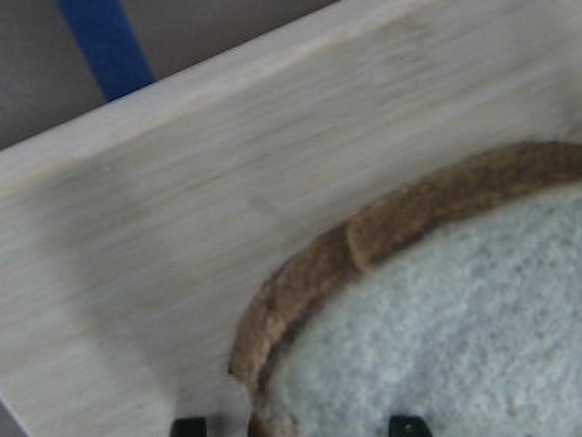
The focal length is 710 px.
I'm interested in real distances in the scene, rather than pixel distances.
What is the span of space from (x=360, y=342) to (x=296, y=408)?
0.061 ft

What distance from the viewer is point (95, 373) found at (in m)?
0.140

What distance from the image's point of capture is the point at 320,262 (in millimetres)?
136

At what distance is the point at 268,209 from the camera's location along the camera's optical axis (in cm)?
13.4

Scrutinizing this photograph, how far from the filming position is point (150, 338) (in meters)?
0.139

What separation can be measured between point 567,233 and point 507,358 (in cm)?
2.9

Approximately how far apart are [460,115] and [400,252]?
0.028 metres

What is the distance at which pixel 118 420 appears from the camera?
14.7 centimetres

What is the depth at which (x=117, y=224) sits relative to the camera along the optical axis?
0.416 feet

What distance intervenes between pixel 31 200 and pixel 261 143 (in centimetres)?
4.1

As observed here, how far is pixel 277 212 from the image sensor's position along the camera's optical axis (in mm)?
135

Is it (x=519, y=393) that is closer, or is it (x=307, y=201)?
(x=307, y=201)

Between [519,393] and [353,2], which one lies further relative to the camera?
[519,393]

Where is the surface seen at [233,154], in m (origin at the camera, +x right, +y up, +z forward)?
(-0.010, 0.012, 0.127)

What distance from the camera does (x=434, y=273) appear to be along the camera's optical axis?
0.448 ft

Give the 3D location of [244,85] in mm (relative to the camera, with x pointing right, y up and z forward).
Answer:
(-8, 23, 122)

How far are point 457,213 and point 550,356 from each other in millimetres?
42

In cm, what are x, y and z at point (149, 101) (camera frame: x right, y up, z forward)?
(-2.5, 2.1, 12.5)

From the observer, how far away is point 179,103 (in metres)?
0.122

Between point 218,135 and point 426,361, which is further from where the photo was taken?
point 426,361
